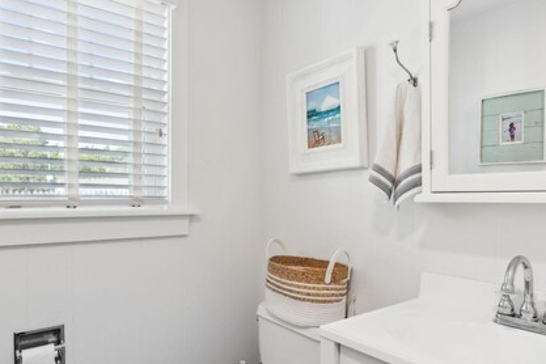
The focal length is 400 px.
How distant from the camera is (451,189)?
1.21m

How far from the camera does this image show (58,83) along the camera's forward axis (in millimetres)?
1460

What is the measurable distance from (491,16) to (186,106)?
1.17 meters

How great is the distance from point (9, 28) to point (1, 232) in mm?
710

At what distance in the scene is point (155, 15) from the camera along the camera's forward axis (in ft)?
5.63

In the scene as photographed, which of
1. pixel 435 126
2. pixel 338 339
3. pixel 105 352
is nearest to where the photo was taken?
pixel 338 339

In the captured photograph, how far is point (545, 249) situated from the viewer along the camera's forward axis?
1112mm

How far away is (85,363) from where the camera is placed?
1.47 meters

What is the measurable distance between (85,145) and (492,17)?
1429 millimetres

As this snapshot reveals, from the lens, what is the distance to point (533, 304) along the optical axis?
1068 mm

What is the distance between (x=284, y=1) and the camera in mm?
1940

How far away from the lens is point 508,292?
43.1 inches

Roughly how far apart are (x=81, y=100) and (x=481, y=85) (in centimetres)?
138

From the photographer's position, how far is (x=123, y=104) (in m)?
1.62

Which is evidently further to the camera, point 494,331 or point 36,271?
point 36,271

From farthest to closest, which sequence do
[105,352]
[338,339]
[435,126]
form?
1. [105,352]
2. [435,126]
3. [338,339]

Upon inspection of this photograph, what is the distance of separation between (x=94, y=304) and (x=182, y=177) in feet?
2.06

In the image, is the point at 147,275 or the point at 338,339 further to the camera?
the point at 147,275

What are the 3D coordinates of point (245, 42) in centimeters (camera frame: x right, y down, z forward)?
(-14, -69, 200)

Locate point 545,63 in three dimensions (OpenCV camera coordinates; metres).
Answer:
(0.70, -0.31, 1.09)

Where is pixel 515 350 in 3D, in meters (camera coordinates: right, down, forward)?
(0.61, 0.43, 1.03)

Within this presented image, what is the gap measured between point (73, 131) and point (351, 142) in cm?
106
